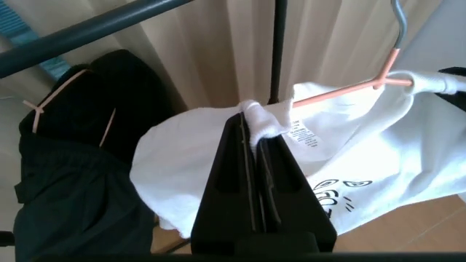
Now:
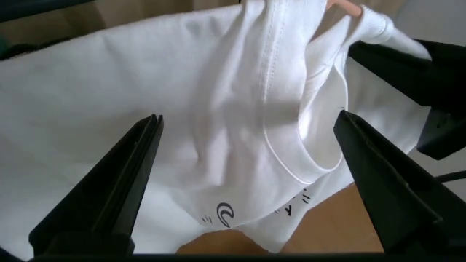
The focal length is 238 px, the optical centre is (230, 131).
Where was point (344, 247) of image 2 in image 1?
[395, 244]
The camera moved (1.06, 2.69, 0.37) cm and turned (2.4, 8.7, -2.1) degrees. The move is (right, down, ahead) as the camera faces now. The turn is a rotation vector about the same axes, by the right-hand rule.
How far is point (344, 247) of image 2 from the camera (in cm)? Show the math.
Same point in image 1: (395, 244)
Lens distortion: small
Corrected for the turn = (395, 244) rotated by (-2.4, -8.7, 2.1) degrees = (345, 251)
Shift in y = 251 - 247 = 4 px, too small to triangulate
Depth by eye ≈ 121.7 cm
